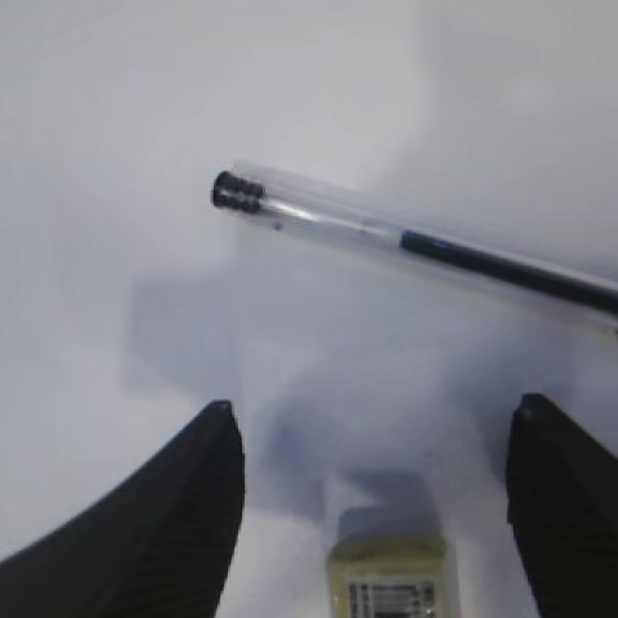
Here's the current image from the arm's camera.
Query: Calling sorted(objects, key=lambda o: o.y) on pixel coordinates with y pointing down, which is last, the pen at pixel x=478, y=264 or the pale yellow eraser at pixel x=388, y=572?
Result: the pale yellow eraser
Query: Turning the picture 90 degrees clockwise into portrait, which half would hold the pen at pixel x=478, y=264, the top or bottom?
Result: bottom
